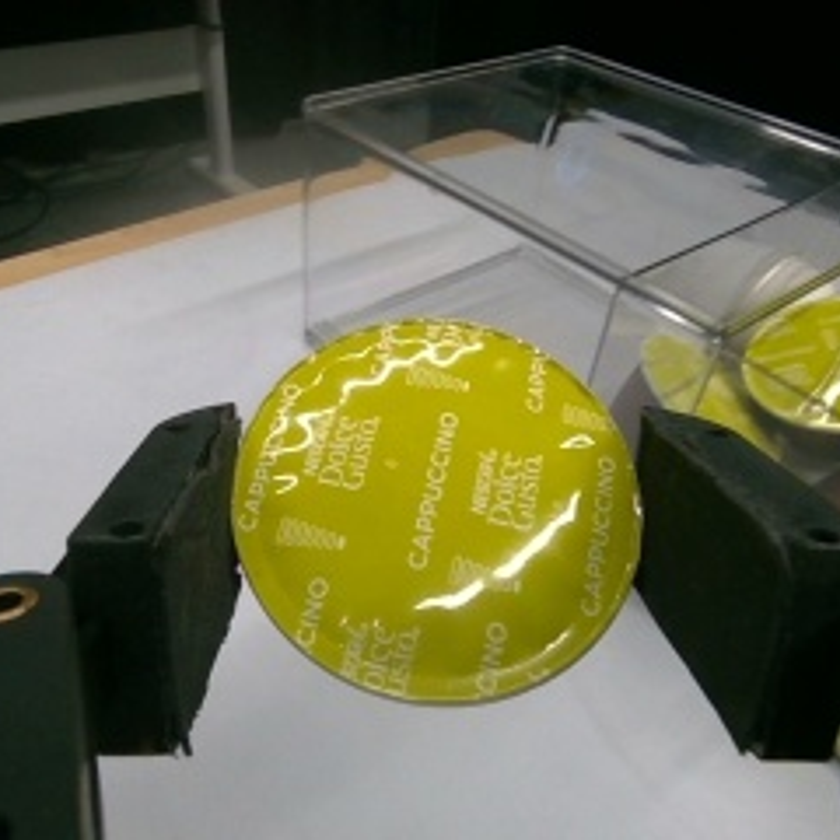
I'm curious how wide the yellow capsule at (435, 505) is.
Answer:
2.0 inches.
